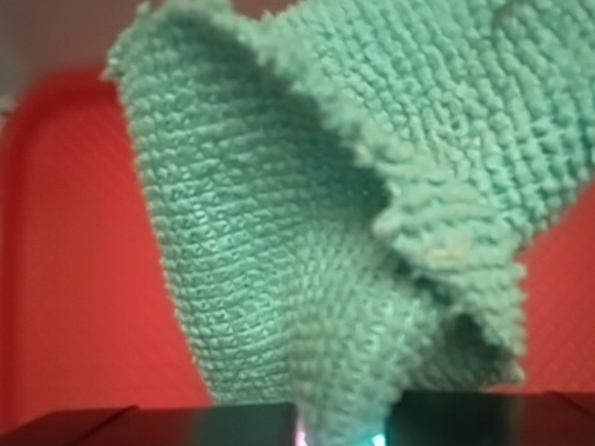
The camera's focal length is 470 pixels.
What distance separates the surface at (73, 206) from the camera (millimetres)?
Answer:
Roughly 288 millimetres.
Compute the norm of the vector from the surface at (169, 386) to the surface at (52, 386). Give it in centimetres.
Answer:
I get 7.1 centimetres.
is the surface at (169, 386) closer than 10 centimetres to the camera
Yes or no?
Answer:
No.
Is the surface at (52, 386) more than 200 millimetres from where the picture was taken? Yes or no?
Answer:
Yes.
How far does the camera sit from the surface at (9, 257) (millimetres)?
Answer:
Maybe 280 millimetres.
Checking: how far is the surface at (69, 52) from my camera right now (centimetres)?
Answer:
The camera is 28.2 centimetres from the surface at (69, 52).
